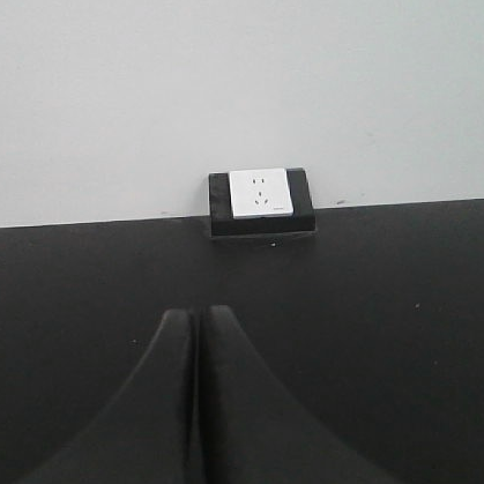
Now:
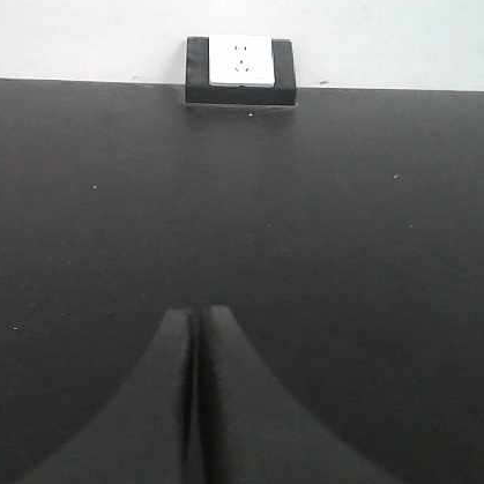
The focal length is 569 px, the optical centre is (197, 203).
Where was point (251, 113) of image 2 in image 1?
[273, 243]
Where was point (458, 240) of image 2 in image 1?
[482, 373]
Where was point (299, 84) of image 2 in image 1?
[317, 207]
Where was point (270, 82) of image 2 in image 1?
[289, 211]
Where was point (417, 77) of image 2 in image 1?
[430, 190]
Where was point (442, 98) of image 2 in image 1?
[457, 209]
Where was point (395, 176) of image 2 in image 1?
[417, 302]
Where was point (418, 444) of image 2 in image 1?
out of view
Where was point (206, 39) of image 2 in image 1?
[226, 176]
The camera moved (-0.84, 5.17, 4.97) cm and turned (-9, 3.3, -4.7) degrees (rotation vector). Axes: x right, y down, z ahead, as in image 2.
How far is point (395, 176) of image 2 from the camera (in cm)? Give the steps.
Match in image 1: (417, 302)
Lens distortion: small
Without the rotation = (417, 302) rotated by (9, -3.3, 4.7) degrees = (372, 226)
Parallax in y = 226 - 176 = 50 px
Pixels from centre = 226 - 203 = 23 px
Depth = (focal length * move down - pixels from centre * move ahead) / parallax = (569 * 5.17 - 23 * 4.97) / 50 = (2941.73 - 114.31) / 50 = 2827.42 / 50 = 56.5 cm
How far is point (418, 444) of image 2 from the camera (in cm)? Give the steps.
Match in image 1: out of view, so can't triangulate
Depth ~ 28.6 cm
